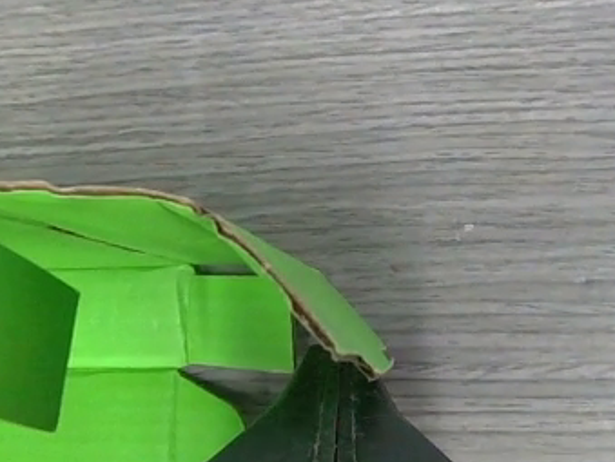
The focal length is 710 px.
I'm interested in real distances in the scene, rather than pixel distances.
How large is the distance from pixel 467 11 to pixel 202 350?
0.299 ft

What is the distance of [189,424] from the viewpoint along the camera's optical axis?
0.155 m

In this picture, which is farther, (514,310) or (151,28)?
(151,28)

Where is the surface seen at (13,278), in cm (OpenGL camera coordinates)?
(-4.1, -0.7, -10.0)

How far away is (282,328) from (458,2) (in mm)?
78

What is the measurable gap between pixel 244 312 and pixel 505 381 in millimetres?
57

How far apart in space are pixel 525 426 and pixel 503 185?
0.165 ft

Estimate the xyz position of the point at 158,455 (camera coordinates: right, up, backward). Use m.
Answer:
(-0.033, -0.050, -0.156)

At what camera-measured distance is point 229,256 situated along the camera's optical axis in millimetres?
147

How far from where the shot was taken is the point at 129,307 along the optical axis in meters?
0.157

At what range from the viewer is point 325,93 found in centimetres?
15.5

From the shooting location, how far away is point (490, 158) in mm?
147

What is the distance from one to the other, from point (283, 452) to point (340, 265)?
2.65 inches

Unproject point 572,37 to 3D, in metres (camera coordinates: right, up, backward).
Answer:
(0.054, 0.040, -0.145)

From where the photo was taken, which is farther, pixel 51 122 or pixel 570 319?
pixel 51 122

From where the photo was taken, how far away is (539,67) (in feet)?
0.479

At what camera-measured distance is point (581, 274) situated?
142 mm

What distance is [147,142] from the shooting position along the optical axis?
0.164 meters

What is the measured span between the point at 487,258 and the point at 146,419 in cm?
8.2

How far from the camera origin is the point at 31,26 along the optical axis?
171 millimetres

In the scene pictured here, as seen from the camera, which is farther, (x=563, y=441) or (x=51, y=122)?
(x=51, y=122)
